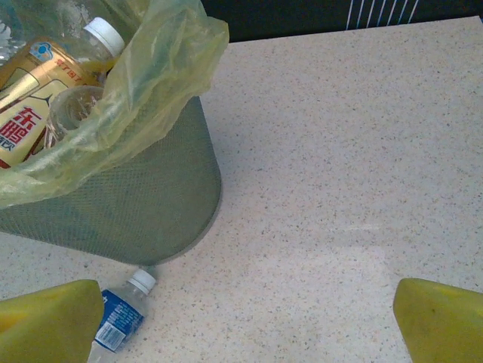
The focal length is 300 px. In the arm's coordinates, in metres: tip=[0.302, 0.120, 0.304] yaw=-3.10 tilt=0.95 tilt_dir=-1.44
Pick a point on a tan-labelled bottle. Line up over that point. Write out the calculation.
Tan-labelled bottle: at (49, 67)
Going straight down, the gripper lands at: (277, 327)
Error right in the picture ≈ -0.146 m
Error up in the picture ≈ 0.162 m
Picture right, in the arm's axes = (cos(yaw), sin(yaw)) = (cos(-3.10), sin(-3.10)) = (-0.999, -0.042)
Picture up, in the arm's axes = (-sin(yaw), cos(yaw)) = (0.042, -0.999)
Move = error right × picture right + error up × picture up = -0.146 × (-0.999, -0.042) + 0.162 × (0.042, -0.999) = (0.153, -0.156) m
Goal = tip + move = (0.302, 0.120) + (0.153, -0.156) = (0.455, -0.036) m
Distance to move = √(0.153² + (-0.156)²) = 0.219 m
Lined up before moving (within 0.02 m)? 0.219 ≥ 0.02, so no
